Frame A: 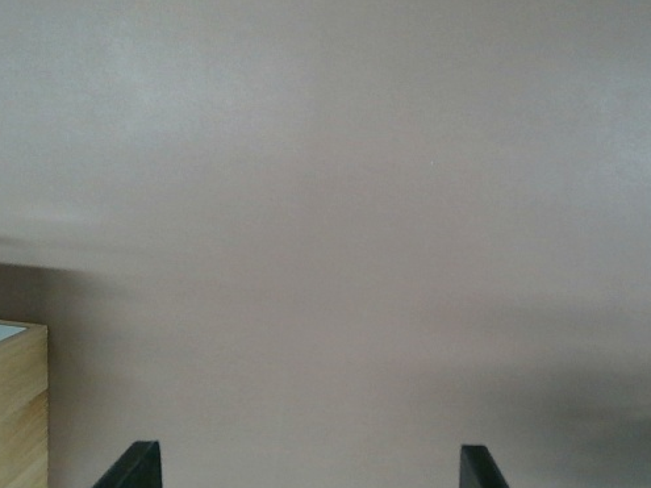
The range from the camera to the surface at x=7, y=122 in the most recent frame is 0.54 m.
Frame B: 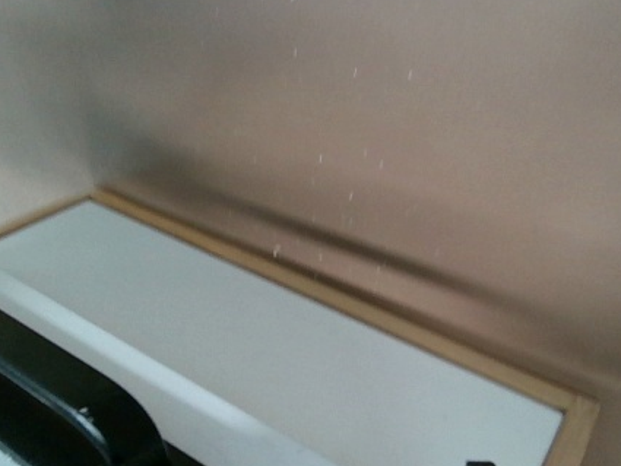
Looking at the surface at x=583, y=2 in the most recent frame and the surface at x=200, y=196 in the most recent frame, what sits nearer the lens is the surface at x=583, y=2 in the most recent frame.
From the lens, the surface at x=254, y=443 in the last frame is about 0.17 m away.
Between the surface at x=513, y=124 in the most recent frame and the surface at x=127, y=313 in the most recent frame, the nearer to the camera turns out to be the surface at x=513, y=124 in the most recent frame.
